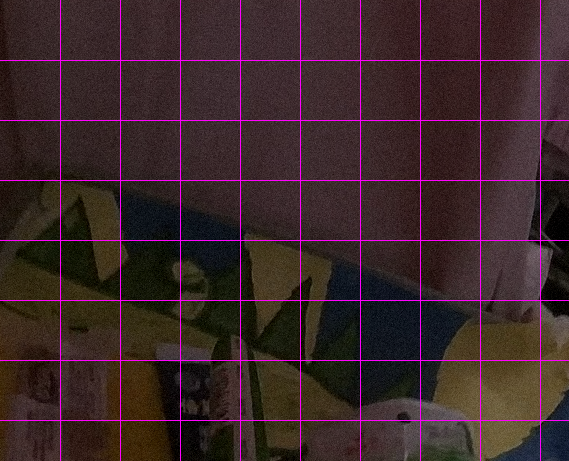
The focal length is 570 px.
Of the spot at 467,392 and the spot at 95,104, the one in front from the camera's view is the spot at 95,104.
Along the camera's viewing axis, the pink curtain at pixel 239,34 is 28.9 centimetres out.
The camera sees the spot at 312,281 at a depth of 32.6 centimetres.
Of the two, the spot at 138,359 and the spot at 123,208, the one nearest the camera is the spot at 138,359.
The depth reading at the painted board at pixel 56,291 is 26.7 centimetres.
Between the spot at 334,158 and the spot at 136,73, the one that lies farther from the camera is the spot at 334,158.
